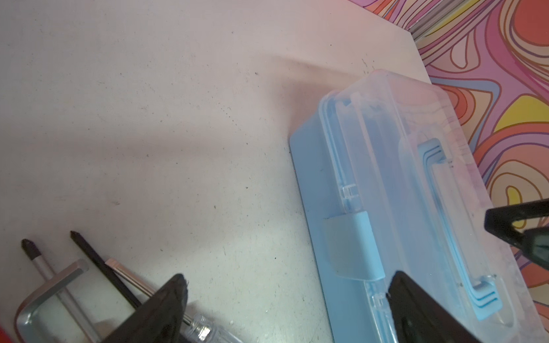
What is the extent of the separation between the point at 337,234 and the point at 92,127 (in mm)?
209

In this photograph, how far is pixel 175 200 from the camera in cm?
19.2

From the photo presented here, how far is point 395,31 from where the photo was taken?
21.69 inches

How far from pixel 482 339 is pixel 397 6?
0.686m

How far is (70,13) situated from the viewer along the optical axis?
191 millimetres

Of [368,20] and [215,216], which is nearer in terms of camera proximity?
[215,216]

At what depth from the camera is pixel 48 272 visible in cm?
14.6

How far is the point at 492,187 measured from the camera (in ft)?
1.768

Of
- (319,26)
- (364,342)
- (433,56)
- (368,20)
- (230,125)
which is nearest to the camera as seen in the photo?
(364,342)

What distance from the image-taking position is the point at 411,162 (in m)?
0.165

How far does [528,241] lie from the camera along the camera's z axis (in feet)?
0.361

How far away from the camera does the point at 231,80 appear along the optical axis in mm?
252

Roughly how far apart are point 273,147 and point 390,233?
0.476 ft

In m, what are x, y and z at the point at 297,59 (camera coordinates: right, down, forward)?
(0.035, -0.157, 0.321)

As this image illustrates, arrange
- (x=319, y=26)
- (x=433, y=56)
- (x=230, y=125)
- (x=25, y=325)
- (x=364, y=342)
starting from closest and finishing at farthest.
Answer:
(x=25, y=325), (x=364, y=342), (x=230, y=125), (x=319, y=26), (x=433, y=56)

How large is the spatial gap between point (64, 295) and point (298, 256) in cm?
17.6

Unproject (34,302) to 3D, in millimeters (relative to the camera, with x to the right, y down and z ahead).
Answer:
(-136, 69, 138)

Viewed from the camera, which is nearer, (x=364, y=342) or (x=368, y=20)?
(x=364, y=342)

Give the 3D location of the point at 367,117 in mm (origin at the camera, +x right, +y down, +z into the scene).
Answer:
(80, -43, 181)

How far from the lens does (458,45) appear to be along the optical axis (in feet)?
1.865

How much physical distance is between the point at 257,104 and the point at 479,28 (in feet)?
2.215
